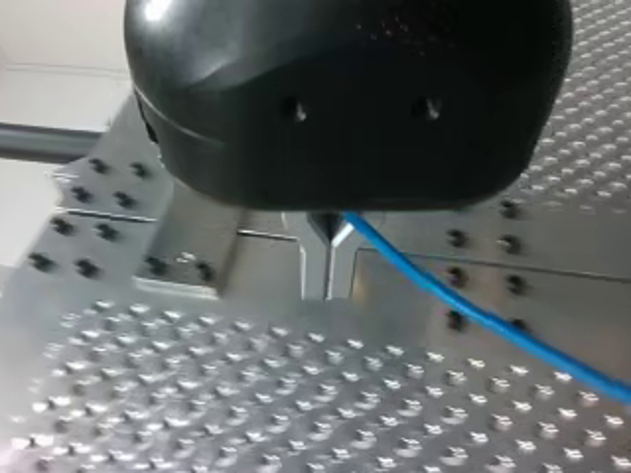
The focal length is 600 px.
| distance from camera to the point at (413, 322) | 31.9 cm |
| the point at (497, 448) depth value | 27.1 cm |
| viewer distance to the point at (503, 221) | 37.2 cm |
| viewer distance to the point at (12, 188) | 144.3 cm |
